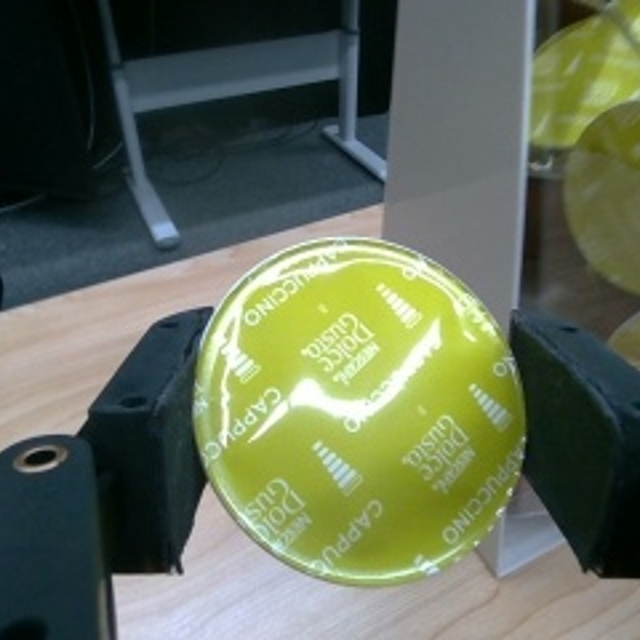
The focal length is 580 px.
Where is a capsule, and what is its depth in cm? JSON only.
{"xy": [358, 409], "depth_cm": 7.5}
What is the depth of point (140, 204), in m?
1.749
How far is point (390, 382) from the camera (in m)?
0.076
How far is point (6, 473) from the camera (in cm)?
6.3
